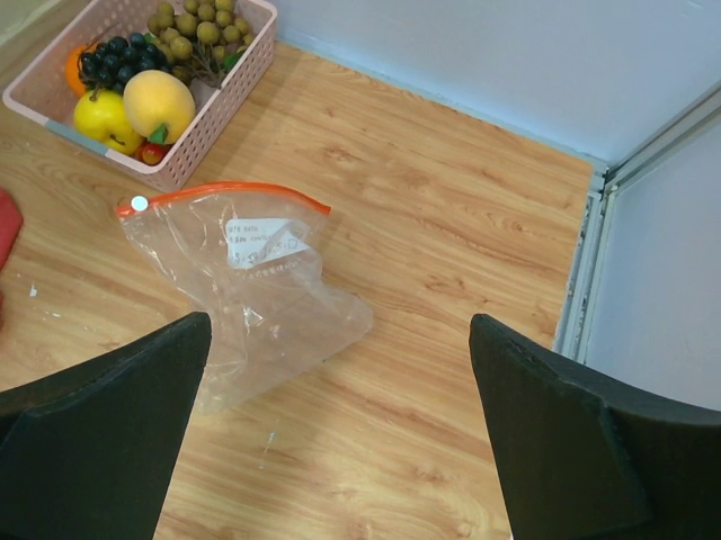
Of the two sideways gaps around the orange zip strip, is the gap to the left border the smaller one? Yes
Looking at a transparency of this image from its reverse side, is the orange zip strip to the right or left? Right
